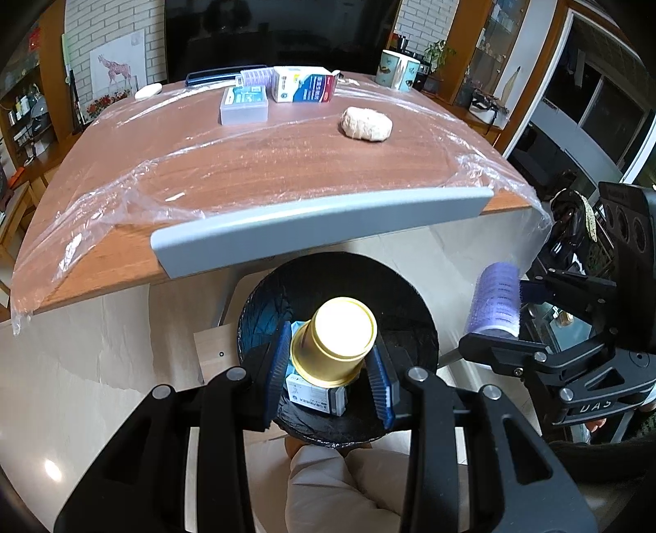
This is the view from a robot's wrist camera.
Seen from the camera, pixel 165,291 lies at a depth of 884 mm.
Pixel 121,315 lies at roughly 742 mm from the camera.
distance from pixel 396,412 to pixel 504,128 is roughly 2684 mm
From the viewpoint of this photo, pixel 460,304 is 1126 mm away.
Pixel 396,412 sits 65 mm from the camera.
Along the camera's viewing axis, pixel 231,246 is 145 mm out.
Of pixel 410,393 and pixel 504,128, the one farther from the camera is pixel 504,128.
